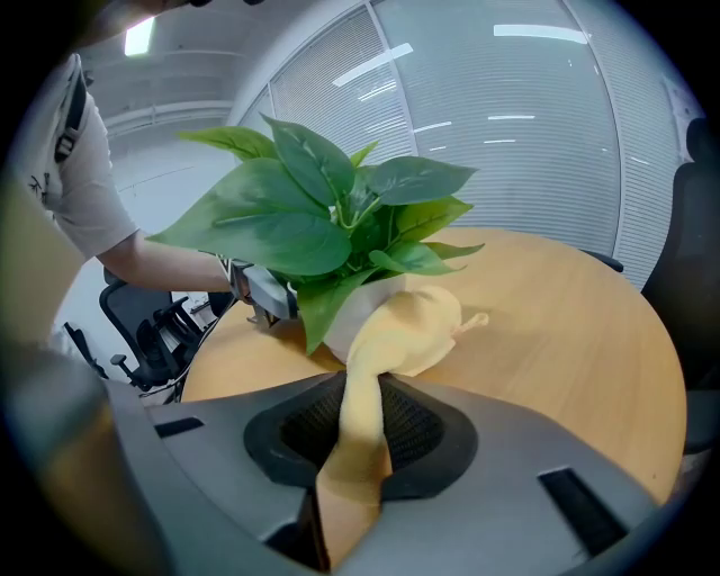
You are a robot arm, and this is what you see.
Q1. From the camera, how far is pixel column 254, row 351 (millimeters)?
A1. 226 millimeters.

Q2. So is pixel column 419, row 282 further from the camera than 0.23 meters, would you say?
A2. Yes.

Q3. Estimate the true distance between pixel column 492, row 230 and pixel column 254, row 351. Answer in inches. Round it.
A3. 33 inches.

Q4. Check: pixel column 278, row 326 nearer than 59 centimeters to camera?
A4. Yes.

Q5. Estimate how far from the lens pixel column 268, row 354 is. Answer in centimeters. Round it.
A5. 21 centimeters.

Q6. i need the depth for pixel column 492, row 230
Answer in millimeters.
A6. 578 millimeters.

